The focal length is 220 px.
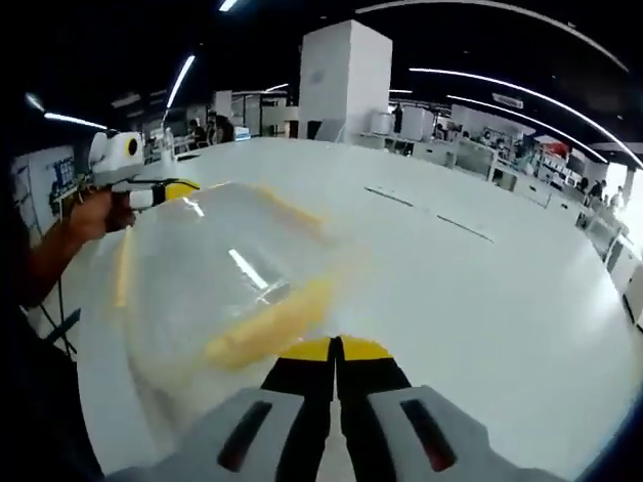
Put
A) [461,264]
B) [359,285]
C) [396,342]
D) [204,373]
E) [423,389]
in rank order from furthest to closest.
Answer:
[461,264]
[359,285]
[396,342]
[204,373]
[423,389]

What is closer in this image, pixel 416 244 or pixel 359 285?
pixel 359 285

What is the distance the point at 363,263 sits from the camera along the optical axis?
182mm

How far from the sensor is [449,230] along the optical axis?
22.6 cm

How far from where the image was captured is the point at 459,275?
7.07 inches

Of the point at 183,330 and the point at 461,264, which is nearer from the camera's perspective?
the point at 183,330

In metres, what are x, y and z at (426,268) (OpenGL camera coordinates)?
(0.097, -0.026, -0.183)

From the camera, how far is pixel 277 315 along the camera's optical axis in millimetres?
144

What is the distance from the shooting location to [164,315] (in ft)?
0.422

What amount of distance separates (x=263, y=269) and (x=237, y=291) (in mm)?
29

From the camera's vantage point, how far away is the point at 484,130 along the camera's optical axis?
1.490m

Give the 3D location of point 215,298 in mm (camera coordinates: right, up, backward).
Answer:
(-81, -43, -147)

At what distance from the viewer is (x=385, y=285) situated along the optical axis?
0.554 feet

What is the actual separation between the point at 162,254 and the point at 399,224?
0.812ft

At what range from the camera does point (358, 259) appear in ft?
0.608

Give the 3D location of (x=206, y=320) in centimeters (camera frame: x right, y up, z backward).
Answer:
(-8.4, -5.7, -13.3)

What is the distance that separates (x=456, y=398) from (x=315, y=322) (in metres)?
0.121

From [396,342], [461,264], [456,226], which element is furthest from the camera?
[456,226]

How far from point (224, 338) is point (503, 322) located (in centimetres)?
24.2

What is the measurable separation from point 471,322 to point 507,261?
12.9cm

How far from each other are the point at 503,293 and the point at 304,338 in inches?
8.22

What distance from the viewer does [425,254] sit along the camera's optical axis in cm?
19.6
